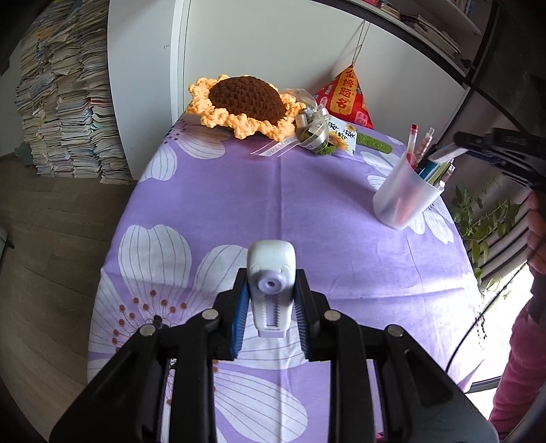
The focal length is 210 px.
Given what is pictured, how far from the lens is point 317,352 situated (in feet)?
0.210

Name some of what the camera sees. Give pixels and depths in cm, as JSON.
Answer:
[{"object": "red pyramid-shaped bag", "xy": [345, 99], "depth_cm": 47.1}, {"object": "white correction tape dispenser", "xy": [271, 290], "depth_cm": 9.8}, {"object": "purple flowered tablecloth", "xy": [239, 204], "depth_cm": 23.9}, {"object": "translucent white cup", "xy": [406, 194], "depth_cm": 22.6}, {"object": "eraser", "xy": [444, 154], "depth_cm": 20.4}, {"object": "crochet sunflower", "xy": [246, 99], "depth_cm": 27.0}]

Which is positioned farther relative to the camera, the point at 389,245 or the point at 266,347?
the point at 389,245

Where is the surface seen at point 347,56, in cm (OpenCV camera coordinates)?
(22.2, -50.8, 45.8)

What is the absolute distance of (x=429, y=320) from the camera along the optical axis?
197 mm

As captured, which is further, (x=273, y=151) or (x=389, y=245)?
(x=273, y=151)

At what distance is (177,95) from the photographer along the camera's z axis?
530mm

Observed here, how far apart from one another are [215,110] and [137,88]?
0.465 metres

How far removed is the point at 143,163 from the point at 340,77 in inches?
29.86

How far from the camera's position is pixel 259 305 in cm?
10.6

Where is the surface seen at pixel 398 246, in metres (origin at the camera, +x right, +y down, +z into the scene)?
(0.176, 0.034, 0.257)

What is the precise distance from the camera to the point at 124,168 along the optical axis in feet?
2.522

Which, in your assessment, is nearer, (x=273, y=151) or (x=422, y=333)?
(x=422, y=333)

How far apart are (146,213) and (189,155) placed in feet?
0.368

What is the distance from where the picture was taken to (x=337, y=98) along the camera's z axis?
478 mm

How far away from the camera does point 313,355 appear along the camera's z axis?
6.4cm

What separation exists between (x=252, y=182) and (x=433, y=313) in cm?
30.7

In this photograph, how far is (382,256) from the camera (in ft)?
0.786
